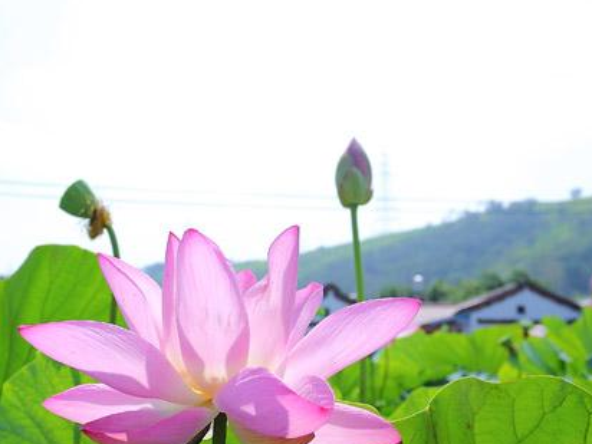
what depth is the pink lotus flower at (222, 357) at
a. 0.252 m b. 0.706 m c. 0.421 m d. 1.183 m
b. 0.706 m
